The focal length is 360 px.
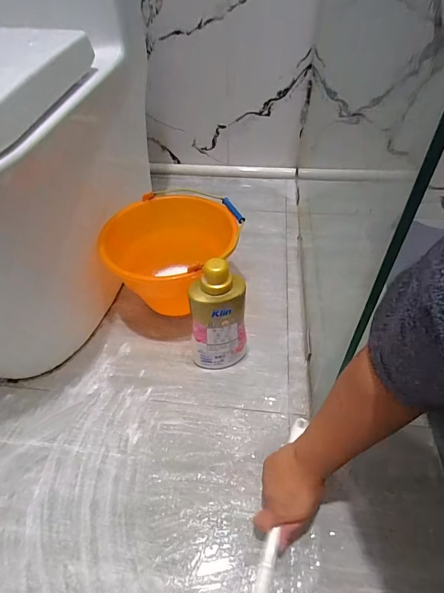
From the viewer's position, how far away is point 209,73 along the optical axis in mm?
1001

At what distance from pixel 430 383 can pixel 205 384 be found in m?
0.435

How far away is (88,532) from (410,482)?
470mm

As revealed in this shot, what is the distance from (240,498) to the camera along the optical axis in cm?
51.8

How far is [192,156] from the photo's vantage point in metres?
1.152

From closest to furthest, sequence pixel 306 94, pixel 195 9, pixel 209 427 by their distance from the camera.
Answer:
pixel 209 427 → pixel 195 9 → pixel 306 94

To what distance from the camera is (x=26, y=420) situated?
0.607 m

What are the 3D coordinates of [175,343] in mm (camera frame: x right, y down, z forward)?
(-93, 93, 711)

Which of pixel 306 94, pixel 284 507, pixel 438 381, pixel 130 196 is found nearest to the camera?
pixel 438 381

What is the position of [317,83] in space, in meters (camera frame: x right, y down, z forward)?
(0.267, -0.593, 0.995)

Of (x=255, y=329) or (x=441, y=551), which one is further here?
(x=255, y=329)

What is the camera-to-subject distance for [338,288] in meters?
0.810

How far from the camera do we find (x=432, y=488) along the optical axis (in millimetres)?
523

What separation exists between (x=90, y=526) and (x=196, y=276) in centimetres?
39.3

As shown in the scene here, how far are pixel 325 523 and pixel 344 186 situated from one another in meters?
0.935

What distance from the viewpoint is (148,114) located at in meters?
1.054

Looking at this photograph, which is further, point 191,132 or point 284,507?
point 191,132

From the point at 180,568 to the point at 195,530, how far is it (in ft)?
0.150

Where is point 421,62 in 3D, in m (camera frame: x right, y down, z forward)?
(0.489, -0.574, 0.879)

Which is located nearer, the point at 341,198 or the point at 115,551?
the point at 115,551

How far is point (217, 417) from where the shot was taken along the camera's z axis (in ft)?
1.987

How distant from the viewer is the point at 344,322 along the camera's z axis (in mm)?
772

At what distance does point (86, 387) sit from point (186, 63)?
0.870m
